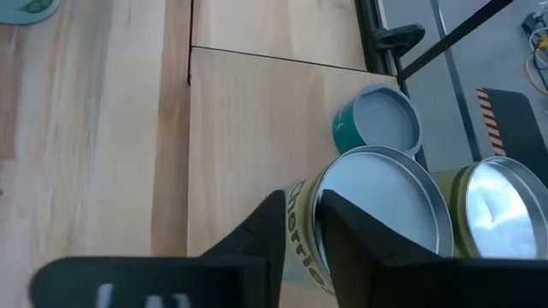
Q1. closer one? pixel [301, 264] / pixel [155, 224]
A1. pixel [301, 264]

Q2. How far away from the viewer does the teal can seen at [378, 124] sit? In inches, please. Digits only.
A2. 8.6

Q3. Which is farther out, pixel [422, 219] or pixel [253, 244]?
A3. pixel [422, 219]

